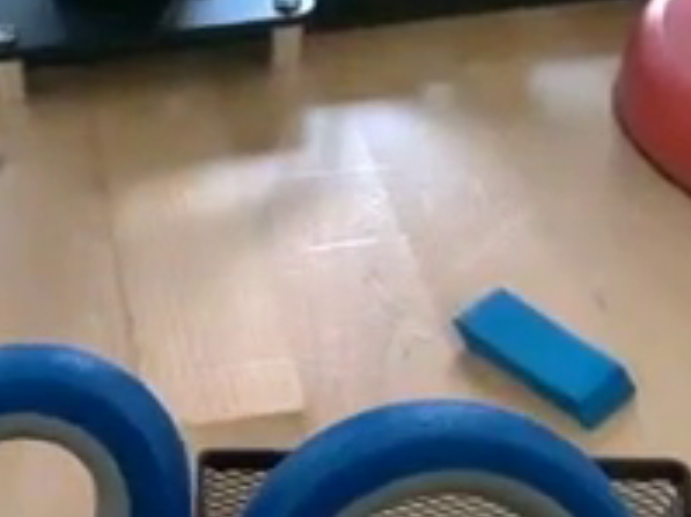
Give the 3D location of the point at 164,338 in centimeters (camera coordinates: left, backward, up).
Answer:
(5.5, -33.8, -2.4)

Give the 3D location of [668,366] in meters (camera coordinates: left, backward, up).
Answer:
(-0.089, -0.346, -0.032)

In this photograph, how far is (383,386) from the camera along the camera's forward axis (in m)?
0.331

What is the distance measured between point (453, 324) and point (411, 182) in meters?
0.072

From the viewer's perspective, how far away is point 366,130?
42.2 centimetres

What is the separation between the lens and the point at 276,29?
42.8 cm

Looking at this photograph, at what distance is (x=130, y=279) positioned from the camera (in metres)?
0.356

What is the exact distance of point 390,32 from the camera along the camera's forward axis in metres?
0.469

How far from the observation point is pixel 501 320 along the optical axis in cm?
34.3

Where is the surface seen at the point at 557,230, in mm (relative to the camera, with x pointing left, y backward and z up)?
(-65, -388, 7)

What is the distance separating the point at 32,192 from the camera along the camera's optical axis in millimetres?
384

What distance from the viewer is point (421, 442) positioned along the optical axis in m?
0.098

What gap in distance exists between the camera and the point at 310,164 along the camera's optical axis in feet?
1.328
